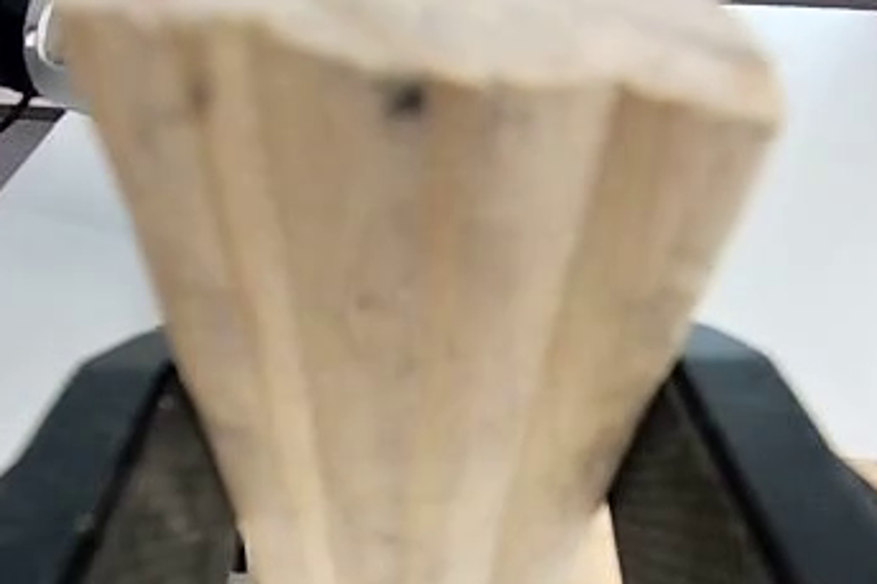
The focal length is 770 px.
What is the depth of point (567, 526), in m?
0.083
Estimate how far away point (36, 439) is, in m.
0.064
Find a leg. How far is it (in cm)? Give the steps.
Location: (406, 343)
Opposite edges: (185, 382), (754, 172)
Apparent span = sqrt((754 - 185)^2 + (382 - 172)^2) = 607 px
True span: about 5.2 cm
Distance = focal length * true span / apparent span = 770 * 5.2 / 607 = 6.6 cm
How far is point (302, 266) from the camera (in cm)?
6.1
